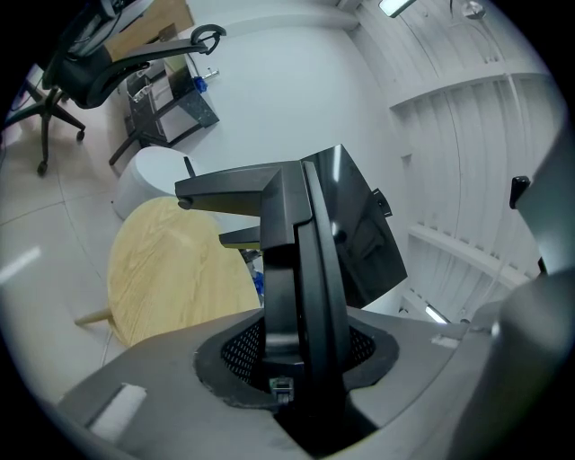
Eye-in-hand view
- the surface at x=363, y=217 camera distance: 0.868 meters
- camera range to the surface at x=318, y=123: 0.988 meters
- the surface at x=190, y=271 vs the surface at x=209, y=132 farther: The surface at x=209, y=132
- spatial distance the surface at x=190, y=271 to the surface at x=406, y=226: 2.370 meters
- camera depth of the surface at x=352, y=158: 1.158 meters
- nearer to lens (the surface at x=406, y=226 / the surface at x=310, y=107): The surface at x=310, y=107
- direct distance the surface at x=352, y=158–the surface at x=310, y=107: 0.613 meters
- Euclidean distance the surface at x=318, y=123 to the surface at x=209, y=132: 0.916 meters
